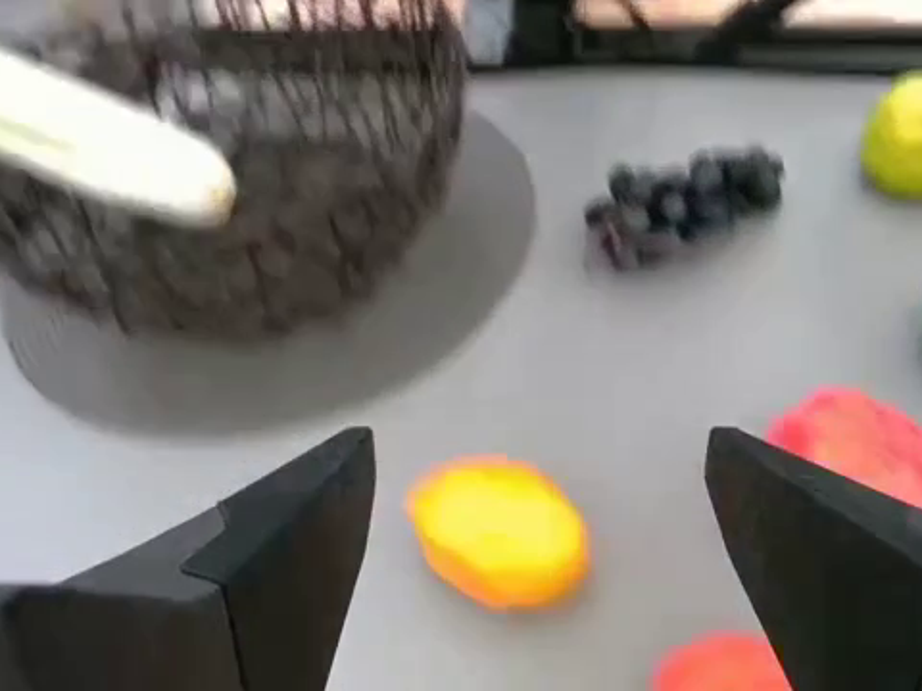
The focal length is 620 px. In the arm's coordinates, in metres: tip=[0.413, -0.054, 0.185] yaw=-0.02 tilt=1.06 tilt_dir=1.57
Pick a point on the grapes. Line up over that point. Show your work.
Grapes: pixel (680, 196)
Where the gripper would land: below the image
Gap right in the image ~ 0.101 m
Gap up in the image ~ 0.247 m
Image right, in the arm's axes = (cos(yaw), sin(yaw)) = (cos(-0.02), sin(-0.02)) = (1.000, -0.020)
Image up, in the arm's axes = (-sin(yaw), cos(yaw)) = (0.020, 1.000)
Move = gap right * image right + gap up * image up = 0.101 * (1.000, -0.020) + 0.247 * (0.020, 1.000) = (0.106, 0.245) m
Goal = tip + move = (0.413, -0.054) + (0.106, 0.245) = (0.519, 0.191) m
Length of the move = sqrt(0.106**2 + 0.245**2) = 0.267 m
Lined up to begin with (within 0.02 m)? 0.267 >= 0.02, so no
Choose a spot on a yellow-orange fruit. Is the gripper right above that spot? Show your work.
Yellow-orange fruit: pixel (500, 534)
Where the gripper would land: below the image
Gap right in the image ~ -0.008 m
Gap up in the image ~ 0.049 m
Image right, in the arm's axes = (cos(yaw), sin(yaw)) = (cos(-0.02), sin(-0.02)) = (1.000, -0.020)
Image up, in the arm's axes = (-sin(yaw), cos(yaw)) = (0.020, 1.000)
Move = gap right * image right + gap up * image up = -0.008 * (1.000, -0.020) + 0.049 * (0.020, 1.000) = (-0.007, 0.049) m
Goal = tip + move = (0.413, -0.054) + (-0.007, 0.049) = (0.406, -0.005) m
Length of the move = sqrt((-0.007)**2 + 0.049**2) = 0.049 m
Lined up (within 0.02 m)? 0.049 >= 0.02, so no
